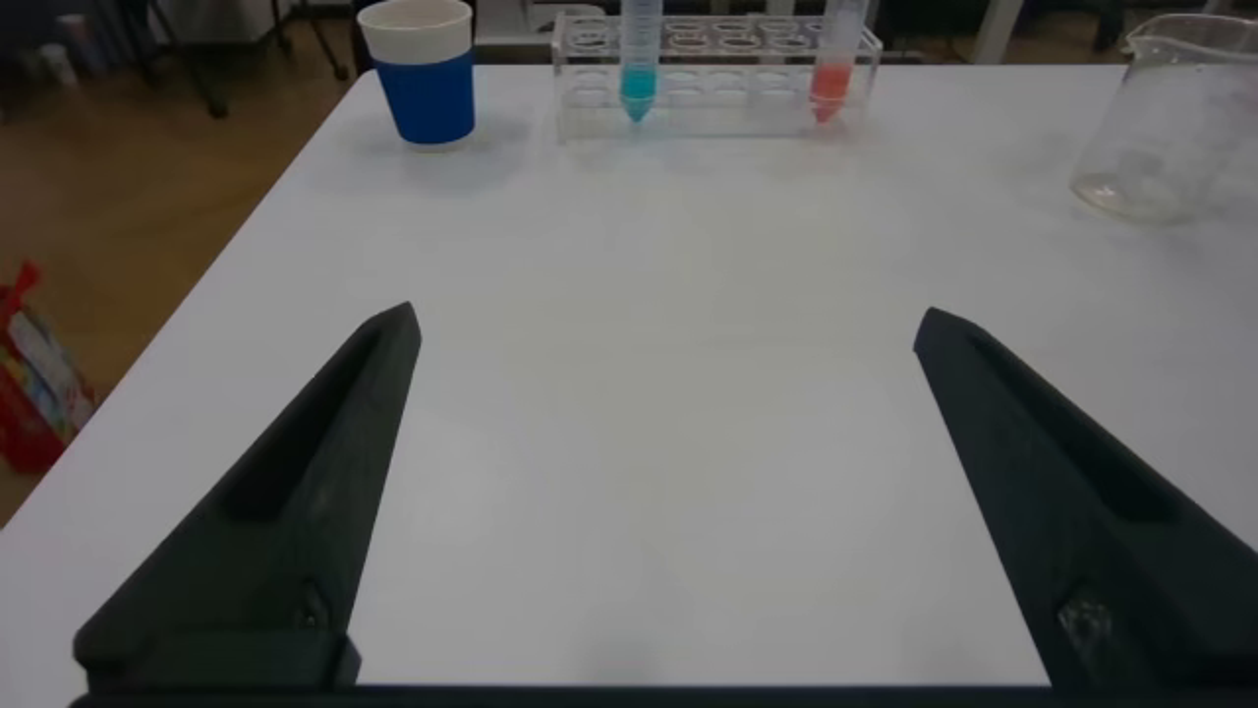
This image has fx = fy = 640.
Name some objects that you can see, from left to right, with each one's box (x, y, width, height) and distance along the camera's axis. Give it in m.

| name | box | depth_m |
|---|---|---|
| blue and white paper cup | [358, 0, 118, 148] | 0.423 |
| clear plastic tube rack | [552, 14, 331, 128] | 0.515 |
| tube with blue liquid | [619, 0, 43, 124] | 0.479 |
| tube with red liquid | [810, 0, 59, 124] | 0.469 |
| clear glass beaker | [1071, 14, 187, 208] | 0.365 |

